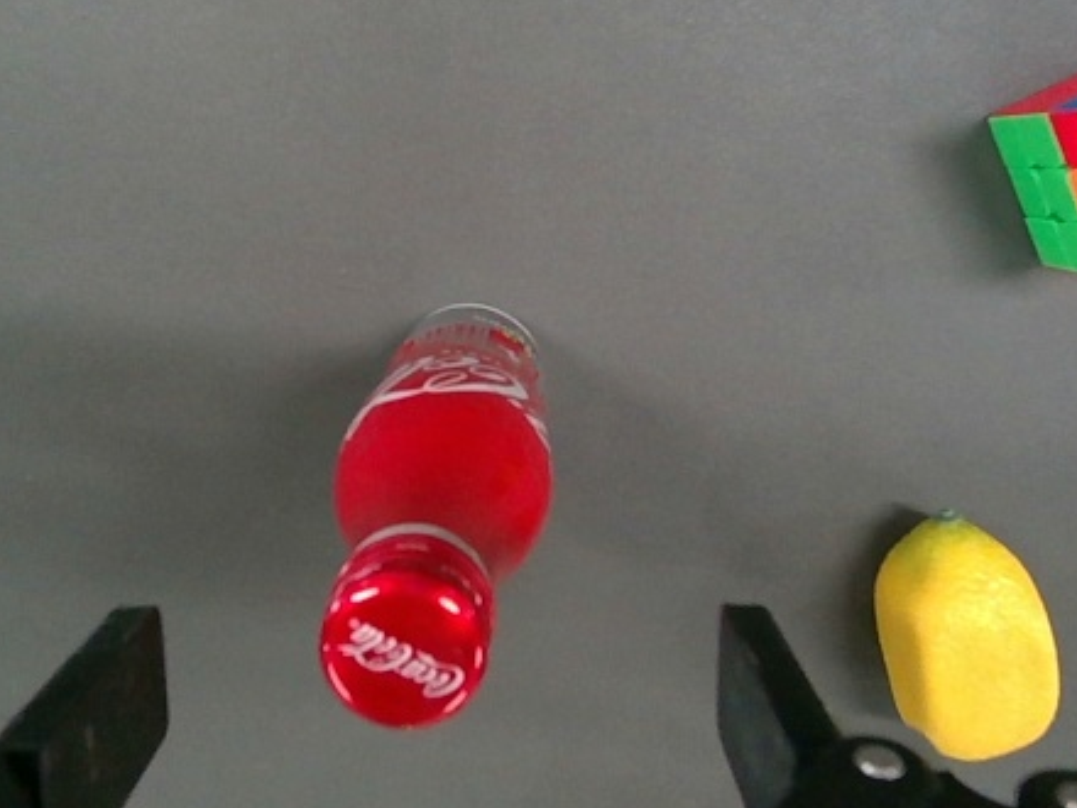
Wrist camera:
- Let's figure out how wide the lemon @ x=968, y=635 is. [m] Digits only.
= 0.057
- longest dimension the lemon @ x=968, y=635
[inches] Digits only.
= 3.1
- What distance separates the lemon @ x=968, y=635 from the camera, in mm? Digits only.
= 306
